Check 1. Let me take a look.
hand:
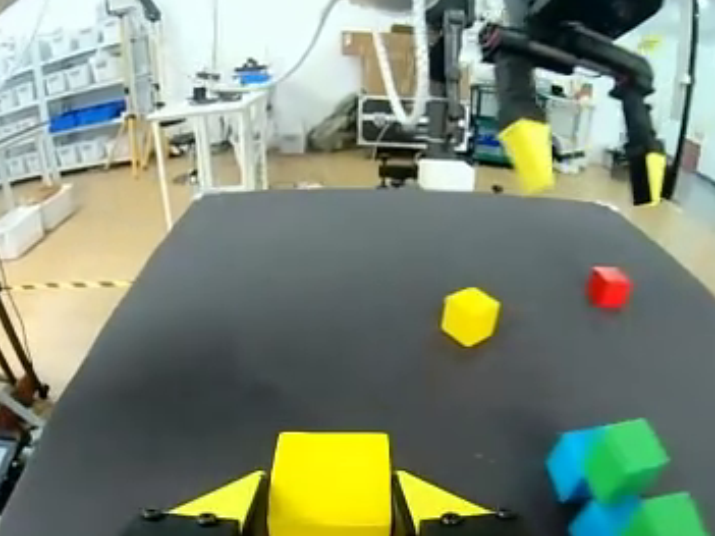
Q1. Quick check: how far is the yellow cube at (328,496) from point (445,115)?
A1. 257 cm

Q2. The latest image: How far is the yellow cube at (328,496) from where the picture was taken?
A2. 9 cm

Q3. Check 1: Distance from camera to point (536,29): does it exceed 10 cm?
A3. yes

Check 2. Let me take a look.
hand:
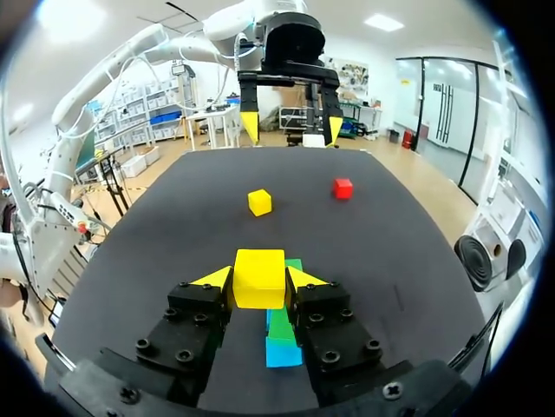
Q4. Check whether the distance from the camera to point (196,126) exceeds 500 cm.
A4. no

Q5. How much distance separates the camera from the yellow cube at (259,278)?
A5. 10 cm

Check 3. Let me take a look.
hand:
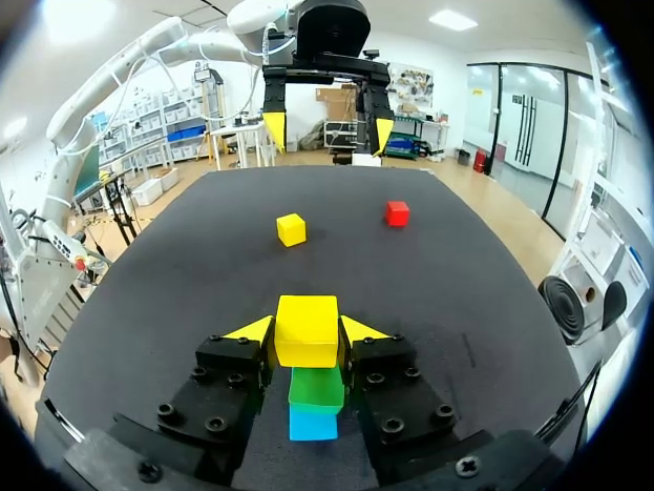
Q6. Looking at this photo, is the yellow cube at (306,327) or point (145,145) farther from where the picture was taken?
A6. point (145,145)

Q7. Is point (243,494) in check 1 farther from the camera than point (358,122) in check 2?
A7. no

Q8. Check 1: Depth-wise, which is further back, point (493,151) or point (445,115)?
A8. point (493,151)

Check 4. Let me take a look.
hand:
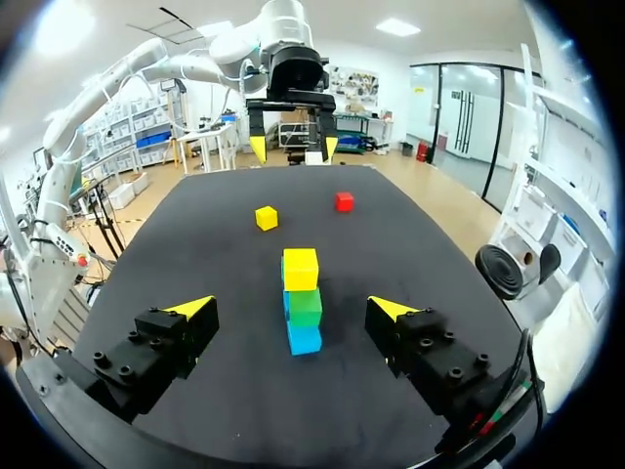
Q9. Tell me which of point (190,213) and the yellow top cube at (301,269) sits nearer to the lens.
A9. the yellow top cube at (301,269)

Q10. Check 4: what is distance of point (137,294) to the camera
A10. 23 cm

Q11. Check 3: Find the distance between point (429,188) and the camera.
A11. 48 cm

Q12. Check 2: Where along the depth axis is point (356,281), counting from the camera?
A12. 19 cm

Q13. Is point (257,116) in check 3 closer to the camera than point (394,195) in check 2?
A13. no

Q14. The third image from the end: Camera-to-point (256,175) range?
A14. 44 cm

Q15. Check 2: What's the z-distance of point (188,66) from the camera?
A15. 307 cm

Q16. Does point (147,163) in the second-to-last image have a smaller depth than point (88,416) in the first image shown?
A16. no

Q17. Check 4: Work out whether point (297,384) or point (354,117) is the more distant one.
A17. point (354,117)

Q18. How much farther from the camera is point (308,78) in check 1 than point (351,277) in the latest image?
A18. 361 cm

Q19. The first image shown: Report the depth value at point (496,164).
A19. 389 cm

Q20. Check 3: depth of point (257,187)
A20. 46 cm

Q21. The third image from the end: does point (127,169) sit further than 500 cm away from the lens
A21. no

